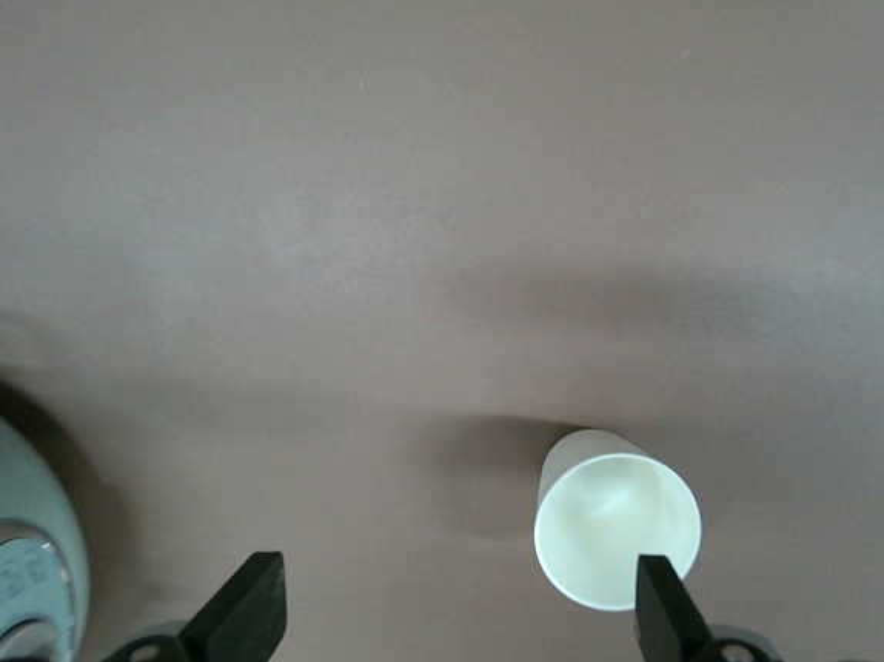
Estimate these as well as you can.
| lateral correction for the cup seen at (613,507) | right |
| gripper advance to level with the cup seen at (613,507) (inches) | 7.4 |
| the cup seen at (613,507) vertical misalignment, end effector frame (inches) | 1.6 down |
